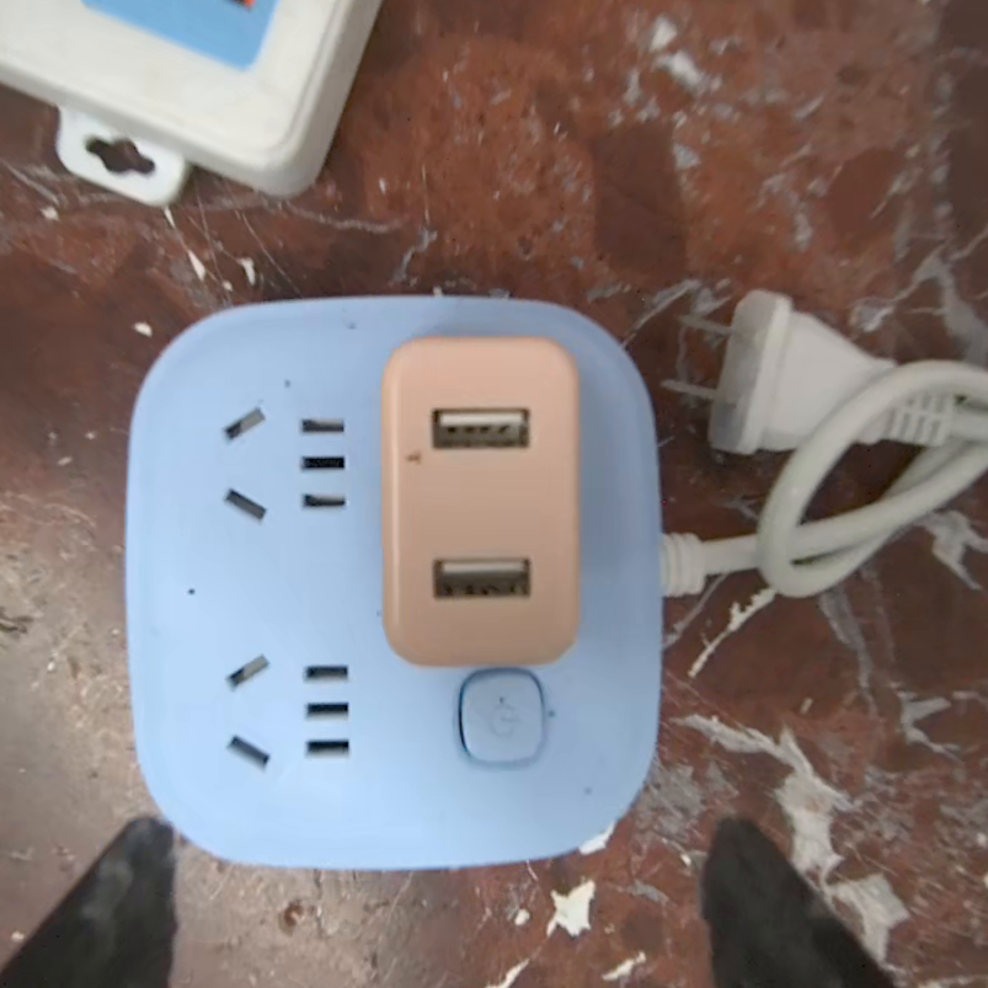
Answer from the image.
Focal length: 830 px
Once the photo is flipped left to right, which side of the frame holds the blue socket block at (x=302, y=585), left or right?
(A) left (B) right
B
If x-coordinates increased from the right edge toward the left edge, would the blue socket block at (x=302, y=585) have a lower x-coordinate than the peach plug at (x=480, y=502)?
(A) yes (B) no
B
